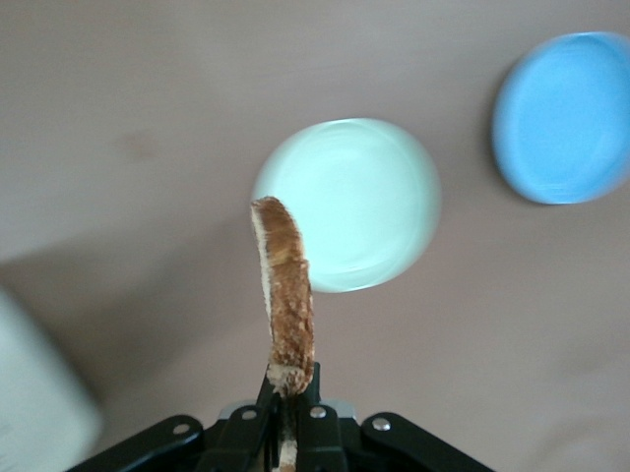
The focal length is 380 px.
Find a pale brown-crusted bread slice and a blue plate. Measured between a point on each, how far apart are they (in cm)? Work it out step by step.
Pale brown-crusted bread slice: pixel (281, 250), depth ≈ 12.8 cm
Blue plate: pixel (561, 127), depth ≈ 47.3 cm
Gap across the image ≈ 34.8 cm
Depth gap = 47.3 - 12.8 = 34.5 cm
Straight-line distance = √(gap across the image² + depth gap²) = √(34.8² + 34.5²) = 49.0 cm
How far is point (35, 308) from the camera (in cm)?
43.8
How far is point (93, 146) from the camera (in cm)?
40.4
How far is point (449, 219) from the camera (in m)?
0.49
